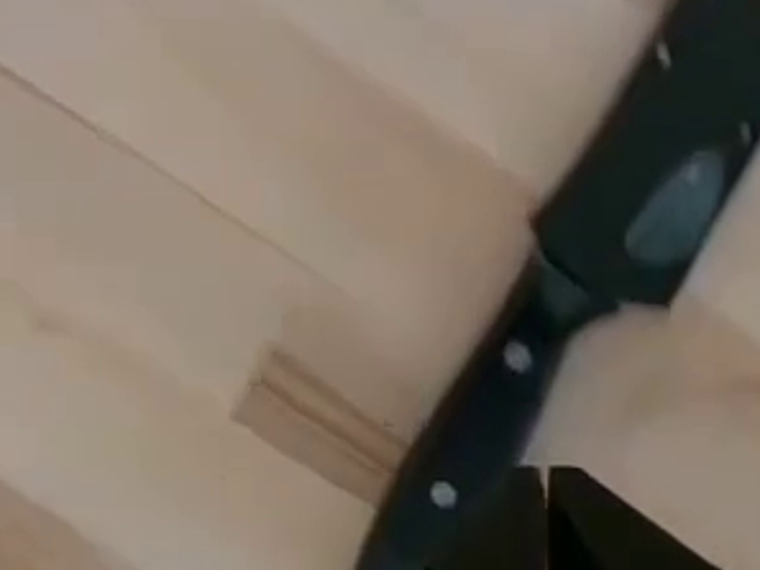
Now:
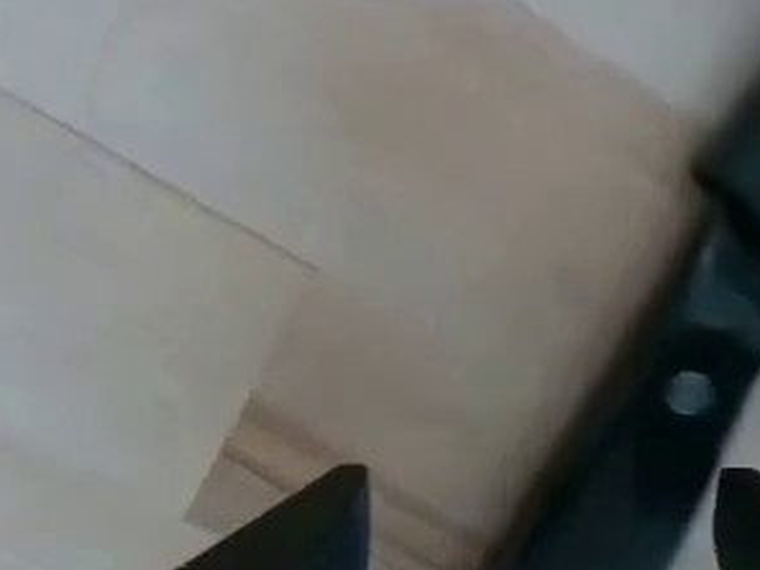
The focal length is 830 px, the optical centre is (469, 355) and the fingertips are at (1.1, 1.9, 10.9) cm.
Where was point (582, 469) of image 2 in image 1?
[457, 400]
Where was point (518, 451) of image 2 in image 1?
[429, 390]
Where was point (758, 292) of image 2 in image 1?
[565, 297]
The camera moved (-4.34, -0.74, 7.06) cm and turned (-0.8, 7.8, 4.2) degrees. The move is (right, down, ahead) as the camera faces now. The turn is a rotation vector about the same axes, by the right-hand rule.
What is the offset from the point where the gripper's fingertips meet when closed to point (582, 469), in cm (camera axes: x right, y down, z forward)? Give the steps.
Same point in image 1: (457, 400)
Lens distortion: small
With the camera's turn undone = (457, 400) rotated by (0.8, -7.8, -4.2) degrees = (346, 394)
Parallax in x = 346 − 582 = -236 px
Pixels from centre = 346 − 469 = -123 px
Depth = (focal length × move right − pixels from centre × move ahead) ÷ parallax = (830 × (-4.34) − (-123) × 7.06) ÷ (-236) = (-3602.2 − (-868.38)) ÷ (-236) = -2733.82 ÷ (-236) = 11.6 cm
Right of the camera = (x − centre x) × depth ÷ focal length = (582 − 469) × 11.6 ÷ 830 = 1.6 cm
Down from the camera = (y − centre y) × depth ÷ focal length = (469 − 355) × 11.6 ÷ 830 = 1.6 cm
Offset = (right, down, depth) − fingertips = (1.6, 1.6, 11.6) − (1.1, 1.9, 10.9) = (0.5, -0.3, 0.7) cm
Would the fingertips close on that exact spot? maybe
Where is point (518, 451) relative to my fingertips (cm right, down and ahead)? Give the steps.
Same point in image 1: (429, 390)
Lens distortion: small
With the camera's turn undone = (429, 390) rotated by (0.8, -7.8, -4.2) degrees = (317, 386)
Parallax in x = 317 − 518 = -201 px
Pixels from centre = 317 − 469 = -152 px
Depth = (focal length × move right − pixels from centre × move ahead) ÷ parallax = (830 × (-4.34) − (-152) × 7.06) ÷ (-201) = (-3602.2 − (-1073.12)) ÷ (-201) = -2529.08 ÷ (-201) = 12.6 cm
Right of the camera = (x − centre x) × depth ÷ focal length = (518 − 469) × 12.6 ÷ 830 = 0.7 cm
Down from the camera = (y − centre y) × depth ÷ focal length = (451 − 355) × 12.6 ÷ 830 = 1.5 cm
Offset = (right, down, depth) − fingertips = (0.7, 1.5, 12.6) − (1.1, 1.9, 10.9) = (-0.4, -0.4, 1.7) cm
Would the fingertips close on that exact spot? no
